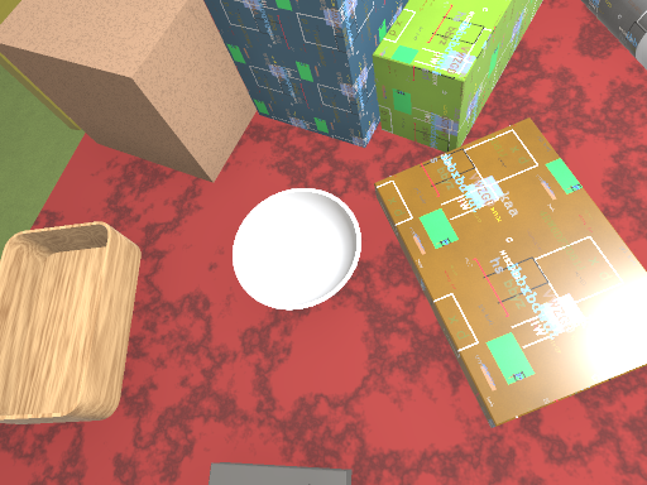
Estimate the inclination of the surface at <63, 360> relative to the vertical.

Roughly 90 deg

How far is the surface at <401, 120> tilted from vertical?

Roughly 0 deg

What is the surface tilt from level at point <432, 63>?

Roughly 1 deg

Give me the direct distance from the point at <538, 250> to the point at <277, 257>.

Roughly 0.174 metres

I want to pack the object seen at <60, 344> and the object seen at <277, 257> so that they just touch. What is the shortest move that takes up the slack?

Roughly 0.086 metres

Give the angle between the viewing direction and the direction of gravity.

Roughly 27 deg

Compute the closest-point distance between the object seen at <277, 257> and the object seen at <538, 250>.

Roughly 0.022 metres

